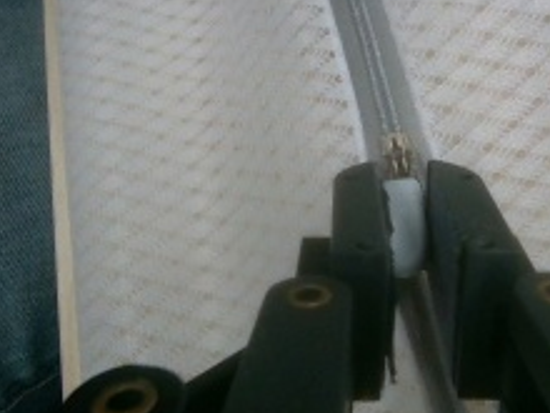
estimated 3D distance, pixel column 408, row 316 to pixel column 71, row 181 (cm): 10
distance camera to pixel column 101, row 123 (cm): 16
pixel column 316, row 158 minus pixel column 408, row 316 depth (cm): 5
estimated depth of pixel column 71, row 181 (cm): 16
